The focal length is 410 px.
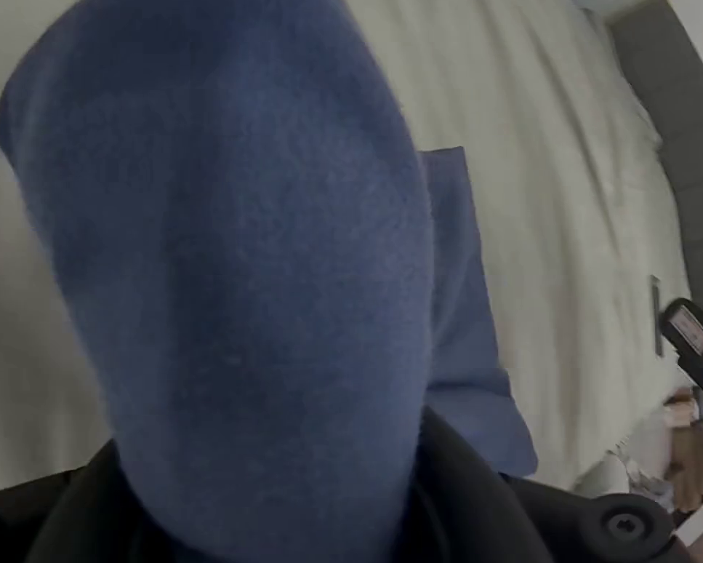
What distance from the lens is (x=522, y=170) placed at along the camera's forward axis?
327mm

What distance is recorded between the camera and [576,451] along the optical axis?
364 mm

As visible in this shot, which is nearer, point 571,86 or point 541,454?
point 541,454

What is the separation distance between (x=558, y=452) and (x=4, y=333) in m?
0.396

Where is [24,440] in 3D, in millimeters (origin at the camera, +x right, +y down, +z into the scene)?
(-93, 55, 95)

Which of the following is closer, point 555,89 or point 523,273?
point 523,273

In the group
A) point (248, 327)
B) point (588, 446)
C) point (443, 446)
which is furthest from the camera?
point (588, 446)

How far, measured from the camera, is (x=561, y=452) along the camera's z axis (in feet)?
1.103

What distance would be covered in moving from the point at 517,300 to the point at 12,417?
11.51 inches

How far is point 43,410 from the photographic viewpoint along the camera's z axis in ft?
0.328

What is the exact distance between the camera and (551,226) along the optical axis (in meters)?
0.357

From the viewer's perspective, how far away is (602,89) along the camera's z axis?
713mm

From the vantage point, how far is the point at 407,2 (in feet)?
0.817

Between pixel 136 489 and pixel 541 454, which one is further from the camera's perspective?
pixel 541 454

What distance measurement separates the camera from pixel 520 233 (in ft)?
1.003

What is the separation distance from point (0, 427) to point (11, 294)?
0.137 ft

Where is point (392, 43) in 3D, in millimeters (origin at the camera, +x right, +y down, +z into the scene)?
(30, -145, 227)

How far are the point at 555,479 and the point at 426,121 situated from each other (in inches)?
12.72

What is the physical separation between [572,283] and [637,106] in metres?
0.998

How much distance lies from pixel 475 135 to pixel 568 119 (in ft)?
0.986

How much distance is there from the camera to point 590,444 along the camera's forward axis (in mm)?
395

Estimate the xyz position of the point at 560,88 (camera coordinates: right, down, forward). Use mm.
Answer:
(287, -234, 467)

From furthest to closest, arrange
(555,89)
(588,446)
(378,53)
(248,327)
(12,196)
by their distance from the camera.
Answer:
(555,89)
(588,446)
(378,53)
(12,196)
(248,327)
